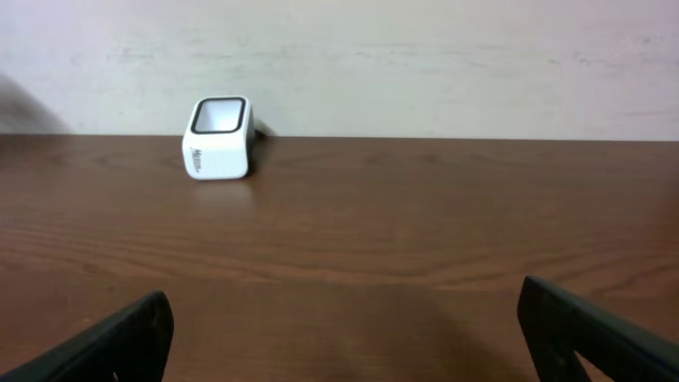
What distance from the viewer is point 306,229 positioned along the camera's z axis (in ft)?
1.29

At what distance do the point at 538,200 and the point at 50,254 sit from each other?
568 mm

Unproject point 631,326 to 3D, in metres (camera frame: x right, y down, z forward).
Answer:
(0.056, 0.026, 0.065)

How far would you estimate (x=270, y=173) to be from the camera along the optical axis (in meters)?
0.50

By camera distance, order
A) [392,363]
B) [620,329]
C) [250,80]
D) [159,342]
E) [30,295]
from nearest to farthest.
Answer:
[620,329] → [159,342] → [392,363] → [30,295] → [250,80]

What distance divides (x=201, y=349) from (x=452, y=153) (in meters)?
0.45

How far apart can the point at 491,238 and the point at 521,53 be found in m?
0.31

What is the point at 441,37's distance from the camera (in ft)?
1.67

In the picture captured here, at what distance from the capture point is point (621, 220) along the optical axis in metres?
0.40

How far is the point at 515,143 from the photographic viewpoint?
0.58m

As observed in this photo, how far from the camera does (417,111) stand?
1.877ft

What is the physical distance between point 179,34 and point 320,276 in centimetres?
45.1

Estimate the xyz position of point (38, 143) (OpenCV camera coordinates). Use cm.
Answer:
(-53.6, -8.2, 61.4)

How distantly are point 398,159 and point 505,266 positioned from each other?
241mm

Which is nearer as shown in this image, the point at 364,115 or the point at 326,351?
the point at 326,351

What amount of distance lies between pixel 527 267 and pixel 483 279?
0.166 ft

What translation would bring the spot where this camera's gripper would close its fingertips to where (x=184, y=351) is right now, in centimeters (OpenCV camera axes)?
(-11.8, 9.2, 17.1)

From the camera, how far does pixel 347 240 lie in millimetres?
375

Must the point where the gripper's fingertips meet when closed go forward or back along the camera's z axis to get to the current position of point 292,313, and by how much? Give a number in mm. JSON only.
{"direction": "forward", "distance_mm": 200}

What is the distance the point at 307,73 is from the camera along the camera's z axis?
55.4cm

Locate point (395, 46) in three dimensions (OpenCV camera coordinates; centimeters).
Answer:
(8.9, -21.7, 52.1)

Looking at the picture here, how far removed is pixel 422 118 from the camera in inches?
22.71

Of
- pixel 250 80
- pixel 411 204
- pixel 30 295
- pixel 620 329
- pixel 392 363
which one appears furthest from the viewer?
pixel 250 80

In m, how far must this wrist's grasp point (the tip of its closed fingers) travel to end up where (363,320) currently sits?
0.21

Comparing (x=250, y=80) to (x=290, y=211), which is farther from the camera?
(x=250, y=80)

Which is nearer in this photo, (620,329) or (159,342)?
(620,329)

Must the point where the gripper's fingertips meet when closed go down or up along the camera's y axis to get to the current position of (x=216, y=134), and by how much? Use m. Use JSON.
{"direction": "up", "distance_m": 0.109}
